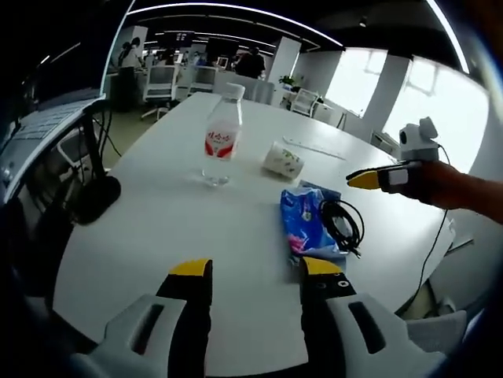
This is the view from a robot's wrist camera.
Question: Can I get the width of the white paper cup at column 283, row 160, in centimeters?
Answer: 5.6 centimeters

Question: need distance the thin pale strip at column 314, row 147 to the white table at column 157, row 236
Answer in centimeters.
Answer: 58.3 centimeters

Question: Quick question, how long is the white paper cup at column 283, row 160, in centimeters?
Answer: 8.0 centimeters

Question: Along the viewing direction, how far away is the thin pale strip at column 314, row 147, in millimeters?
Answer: 595 millimeters

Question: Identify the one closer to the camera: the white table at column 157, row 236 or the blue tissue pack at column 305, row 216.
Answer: the white table

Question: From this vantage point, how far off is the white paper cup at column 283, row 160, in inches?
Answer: 13.3 inches

